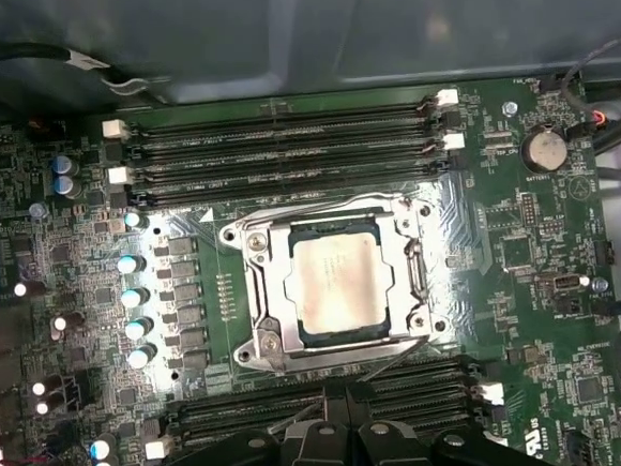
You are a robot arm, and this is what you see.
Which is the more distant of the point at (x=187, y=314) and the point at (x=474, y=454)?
the point at (x=187, y=314)
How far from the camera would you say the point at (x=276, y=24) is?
approximately 0.147 m
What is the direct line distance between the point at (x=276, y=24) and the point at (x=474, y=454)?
approximately 0.143 m
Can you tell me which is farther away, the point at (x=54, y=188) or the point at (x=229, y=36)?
the point at (x=54, y=188)
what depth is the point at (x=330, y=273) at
approximately 0.193 m
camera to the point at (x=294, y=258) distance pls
approximately 0.192 m
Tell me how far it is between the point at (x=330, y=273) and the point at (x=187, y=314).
approximately 0.065 m
